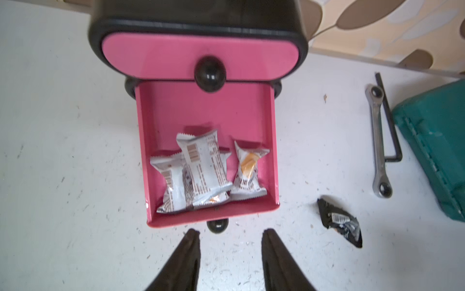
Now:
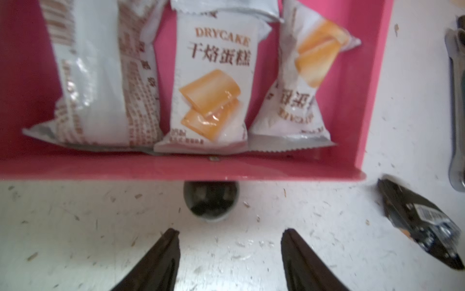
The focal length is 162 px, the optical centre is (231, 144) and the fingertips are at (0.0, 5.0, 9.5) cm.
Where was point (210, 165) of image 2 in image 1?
[215, 211]
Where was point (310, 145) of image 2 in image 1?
[257, 195]
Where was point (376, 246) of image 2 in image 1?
[319, 240]
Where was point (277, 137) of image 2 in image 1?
[241, 194]
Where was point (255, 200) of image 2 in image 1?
[242, 221]
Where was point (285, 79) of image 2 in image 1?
[239, 173]
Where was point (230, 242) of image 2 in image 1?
[231, 244]
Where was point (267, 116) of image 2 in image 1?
[235, 187]
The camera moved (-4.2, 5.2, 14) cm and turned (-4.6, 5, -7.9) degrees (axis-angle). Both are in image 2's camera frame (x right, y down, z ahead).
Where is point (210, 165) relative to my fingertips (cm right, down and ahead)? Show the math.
Same point in image 1: (215, 211)
Lens distortion: small, but non-square pixels can throw off triangulation
Depth by eye ≈ 7.8 cm
Right of the camera = (x - centre x) · depth / focal length = (210 - 231) · 7.8 / 162 = -1.0 cm
Down from the camera = (y - centre y) · depth / focal length = (165 - 144) · 7.8 / 162 = 1.0 cm
From the fingertips = (right, down, depth) - fingertips = (-1.0, 1.0, 7.8) - (0.0, 5.0, 9.5) = (-1.0, -4.0, -1.7) cm
Between the fingers? no
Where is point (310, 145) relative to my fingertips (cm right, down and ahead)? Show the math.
Same point in image 1: (257, 195)
Lens distortion: small
Corrected for the turn = (257, 195) rotated by (4.6, -5, 7.9) degrees = (236, 183)
Shift in x = 236 - 310 = -74 px
Pixels from centre = 236 - 231 = 5 px
Depth = (focal length · move right - pixels from centre · move ahead) / shift = (162 · (-4.2) - 5 · 14) / (-74) = (-680.4 - 70) / (-74) = -750.4 / (-74) = 10.1 cm
Right of the camera = (x - centre x) · depth / focal length = (310 - 231) · 10.1 / 162 = 4.9 cm
Down from the camera = (y - centre y) · depth / focal length = (145 - 144) · 10.1 / 162 = 0.1 cm
From the fingertips = (right, down, depth) - fingertips = (4.9, 0.1, 10.1) - (0.0, 5.0, 9.5) = (4.9, -4.9, 0.6) cm
Between the fingers? no
